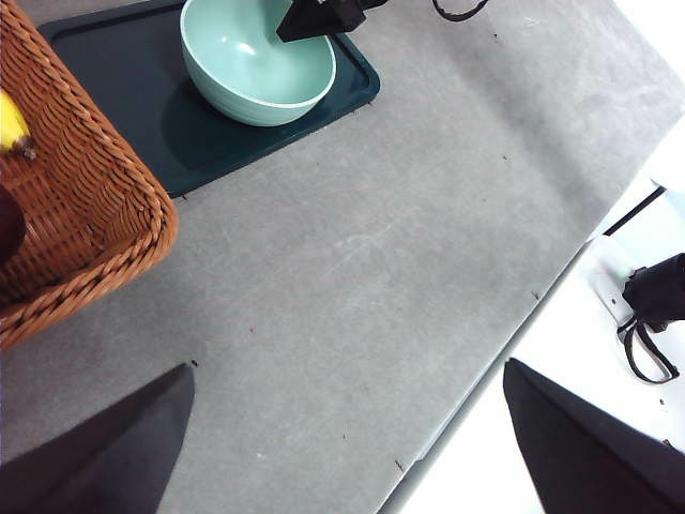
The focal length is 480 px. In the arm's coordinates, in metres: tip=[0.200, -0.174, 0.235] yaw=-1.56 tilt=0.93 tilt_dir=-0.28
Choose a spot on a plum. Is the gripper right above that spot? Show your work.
Plum: at (6, 222)
Where the gripper would land: (227, 472)
Offset right in the picture: about -0.136 m
Offset up in the picture: about 0.106 m
Picture right, in the arm's axes = (cos(yaw), sin(yaw)) = (cos(-1.56), sin(-1.56)) = (0.011, -1.000)
Picture up, in the arm's axes = (-sin(yaw), cos(yaw)) = (1.000, 0.011)
Move = offset right * picture right + offset up * picture up = -0.136 * (0.011, -1.000) + 0.106 * (1.000, 0.011) = (0.105, 0.137) m
Target = tip + move = (0.200, -0.174) + (0.105, 0.137) = (0.305, -0.037) m
Distance to move = sqrt(0.105^2 + 0.137^2) = 0.173 m
Lined up (within 0.02 m)? 0.173 >= 0.02, so no
